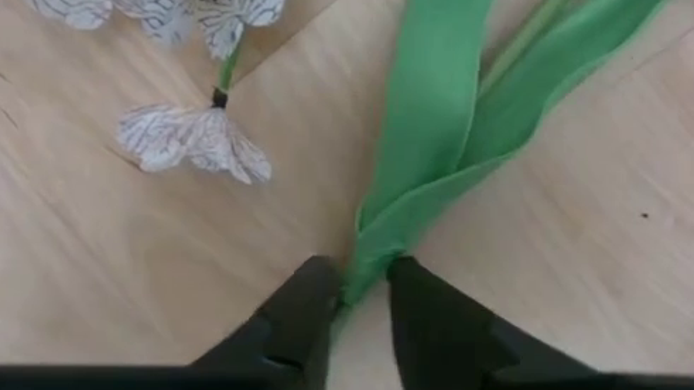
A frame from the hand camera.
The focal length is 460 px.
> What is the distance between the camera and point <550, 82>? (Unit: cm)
around 9.1 centimeters
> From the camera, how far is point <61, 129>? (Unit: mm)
around 95 millimeters
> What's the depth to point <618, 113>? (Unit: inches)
around 3.9 inches
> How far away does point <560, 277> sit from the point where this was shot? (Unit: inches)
around 4.2 inches
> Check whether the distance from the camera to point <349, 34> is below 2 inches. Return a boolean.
false
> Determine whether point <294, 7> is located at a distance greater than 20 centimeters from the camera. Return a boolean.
false
